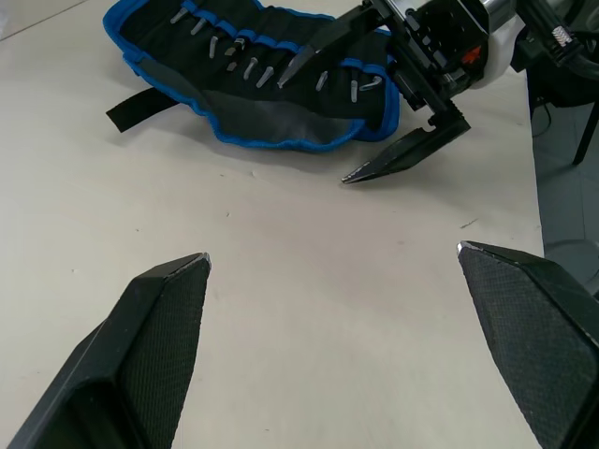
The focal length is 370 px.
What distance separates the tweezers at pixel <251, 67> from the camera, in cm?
27 cm.
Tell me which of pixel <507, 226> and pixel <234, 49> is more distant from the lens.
Pixel <234, 49>.
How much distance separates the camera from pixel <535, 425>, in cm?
7 cm.
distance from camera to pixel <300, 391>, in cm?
15 cm.
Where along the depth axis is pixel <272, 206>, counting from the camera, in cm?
21 cm.
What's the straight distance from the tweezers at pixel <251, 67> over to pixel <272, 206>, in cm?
12 cm.
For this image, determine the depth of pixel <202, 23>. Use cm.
29 cm.
